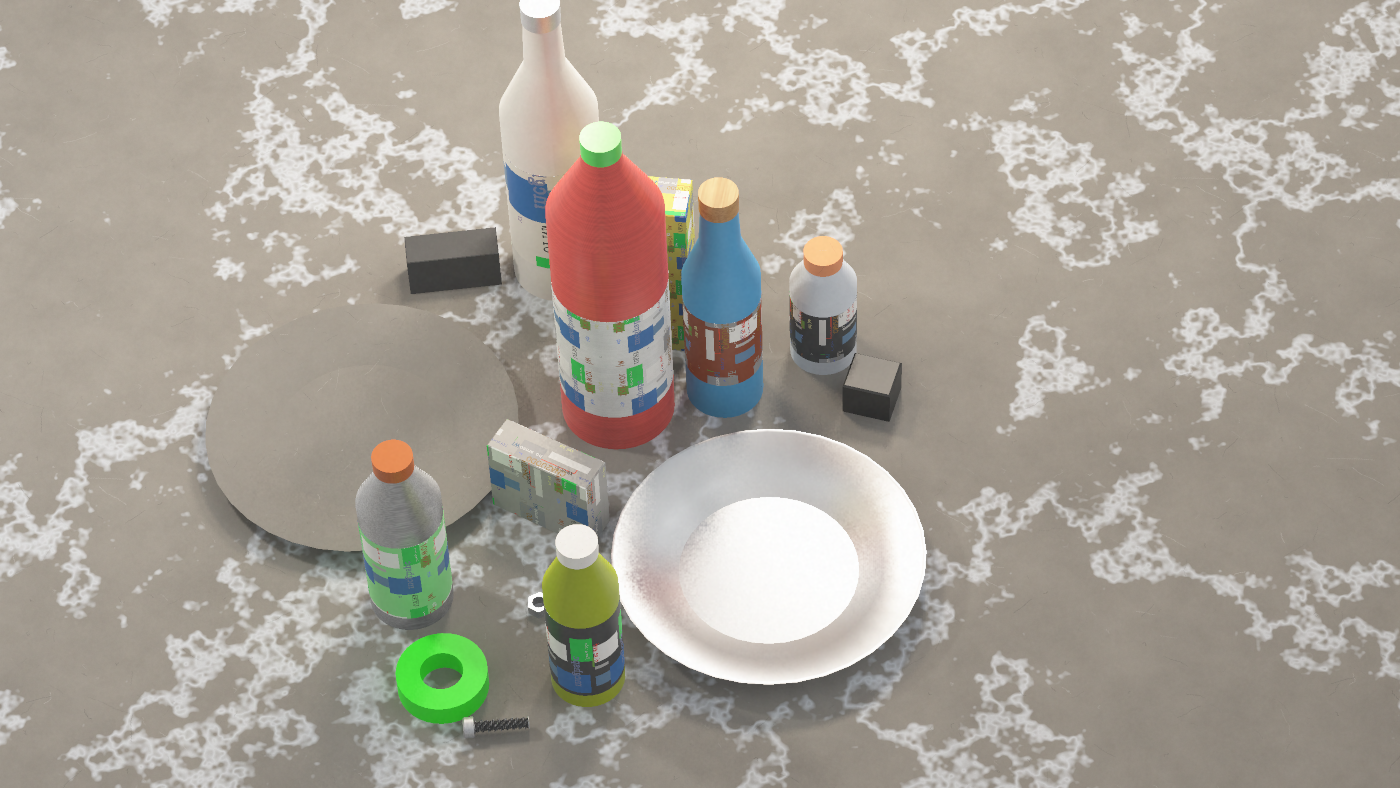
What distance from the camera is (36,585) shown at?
2.99 m

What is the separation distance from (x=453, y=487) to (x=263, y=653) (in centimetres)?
19.9

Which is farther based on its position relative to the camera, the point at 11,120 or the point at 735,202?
the point at 11,120

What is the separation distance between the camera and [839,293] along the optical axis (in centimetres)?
302.8

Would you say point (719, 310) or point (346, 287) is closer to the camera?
point (719, 310)

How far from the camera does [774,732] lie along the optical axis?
288.9 cm

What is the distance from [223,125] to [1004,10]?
2.170 ft

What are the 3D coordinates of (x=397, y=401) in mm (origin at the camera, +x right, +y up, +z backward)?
(-236, -6, -3084)

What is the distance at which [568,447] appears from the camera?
2961 millimetres

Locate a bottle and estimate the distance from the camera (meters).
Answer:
[823, 309], 3.031 meters

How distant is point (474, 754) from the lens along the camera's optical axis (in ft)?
9.46

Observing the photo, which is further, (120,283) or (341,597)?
(120,283)

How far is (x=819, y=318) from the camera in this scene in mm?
3040

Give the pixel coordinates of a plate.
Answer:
(348, 402)

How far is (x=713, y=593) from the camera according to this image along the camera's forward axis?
2962 millimetres

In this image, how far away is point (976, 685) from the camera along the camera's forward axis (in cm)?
291.0

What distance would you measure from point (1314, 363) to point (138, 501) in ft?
3.01

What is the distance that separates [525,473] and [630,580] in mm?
113

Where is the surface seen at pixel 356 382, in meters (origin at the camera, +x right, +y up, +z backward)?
(-0.269, 0.009, -3.097)
